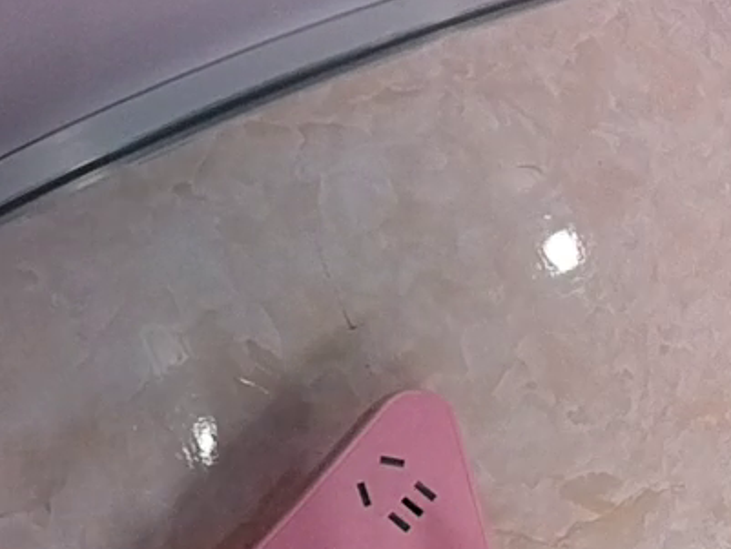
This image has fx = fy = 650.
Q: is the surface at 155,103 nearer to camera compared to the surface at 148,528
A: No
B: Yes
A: A
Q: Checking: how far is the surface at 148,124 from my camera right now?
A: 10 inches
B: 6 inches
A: A
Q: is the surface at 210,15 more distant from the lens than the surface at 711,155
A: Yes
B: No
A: B
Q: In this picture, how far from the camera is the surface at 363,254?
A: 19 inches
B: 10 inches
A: B
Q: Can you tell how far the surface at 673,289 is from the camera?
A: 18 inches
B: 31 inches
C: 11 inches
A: C
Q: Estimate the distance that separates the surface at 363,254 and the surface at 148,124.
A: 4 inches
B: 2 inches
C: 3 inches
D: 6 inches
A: A
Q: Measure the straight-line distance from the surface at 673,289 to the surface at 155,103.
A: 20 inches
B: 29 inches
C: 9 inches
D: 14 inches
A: C
